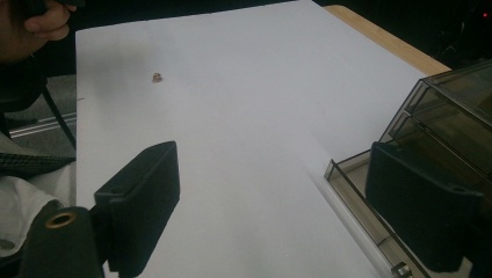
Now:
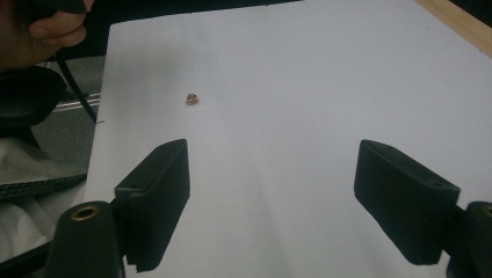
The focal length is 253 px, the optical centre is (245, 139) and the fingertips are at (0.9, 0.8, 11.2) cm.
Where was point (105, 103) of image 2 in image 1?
[83, 86]
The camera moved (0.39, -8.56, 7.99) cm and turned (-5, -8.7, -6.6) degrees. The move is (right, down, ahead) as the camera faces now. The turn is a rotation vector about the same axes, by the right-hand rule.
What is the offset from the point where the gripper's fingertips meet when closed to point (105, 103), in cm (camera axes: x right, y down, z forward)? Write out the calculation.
Same point in image 1: (83, 86)
Lens distortion: small
Without the rotation = (83, 86) rotated by (5, 8.7, 6.6) degrees = (137, 52)
Disparity in y = 52 - 103 = -51 px
Pixels from centre = 52 - 139 = -87 px
Depth = (focal length * move down - pixels from centre * move ahead) / disparity = (253 * (-8.56) - (-87) * 7.99) / (-51) = (-2165.68 - (-695.13)) / (-51) = -1470.55 / (-51) = 28.8 cm
Right of the camera ≈ -16.1 cm
Down from the camera ≈ -4.2 cm
Offset = (right, down, depth) - fingertips = (-16.1, -4.2, 28.8) - (0.9, 0.8, 11.2) = (-17.0, -5.0, 17.6) cm
Between the fingers? no
